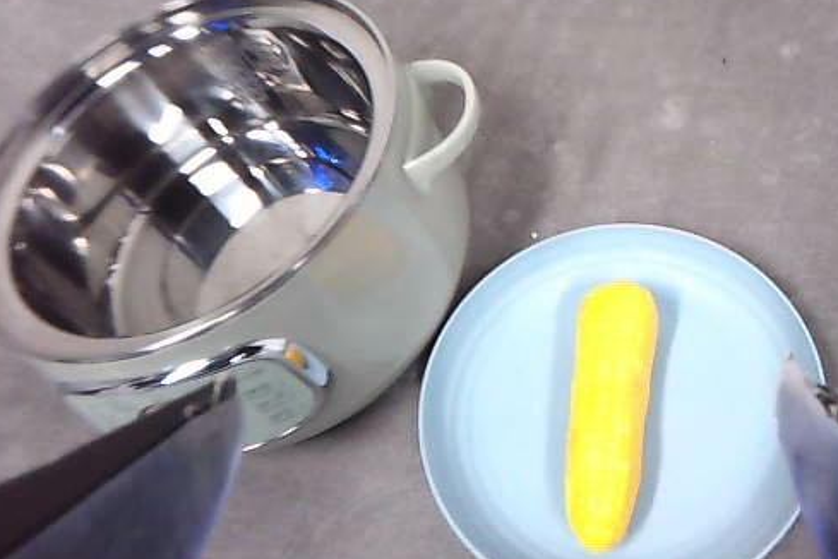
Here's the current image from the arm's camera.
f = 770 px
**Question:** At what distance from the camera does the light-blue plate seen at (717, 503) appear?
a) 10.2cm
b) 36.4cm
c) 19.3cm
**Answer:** b

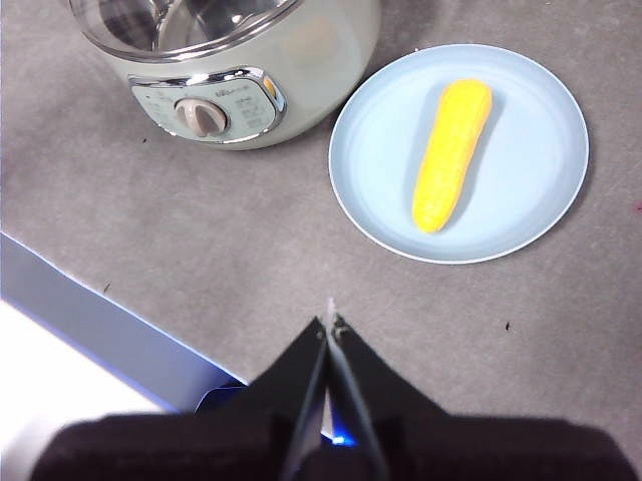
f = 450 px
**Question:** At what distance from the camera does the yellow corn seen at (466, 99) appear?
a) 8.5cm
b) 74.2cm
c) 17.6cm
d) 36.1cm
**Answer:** d

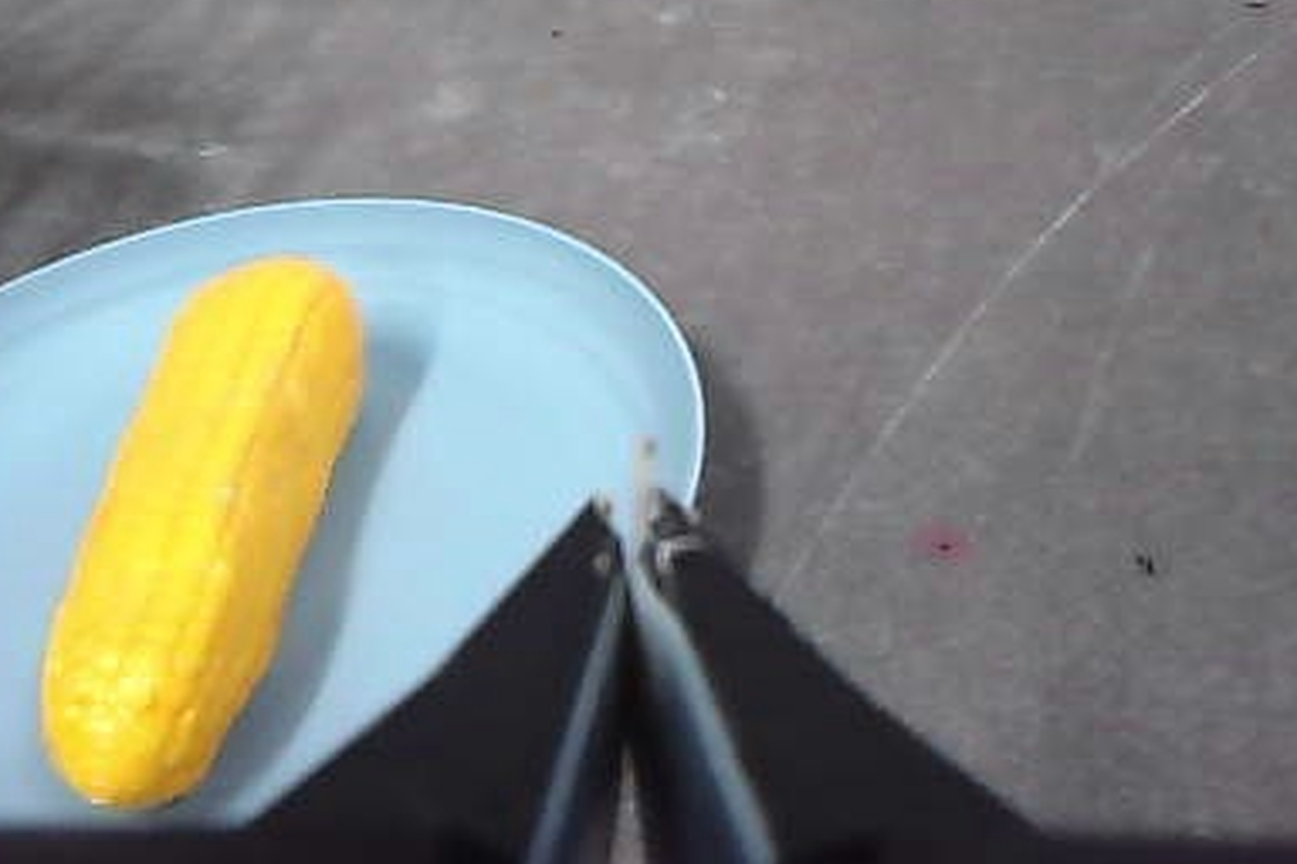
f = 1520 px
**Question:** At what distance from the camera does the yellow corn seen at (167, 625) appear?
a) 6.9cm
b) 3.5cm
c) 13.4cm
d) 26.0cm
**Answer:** d

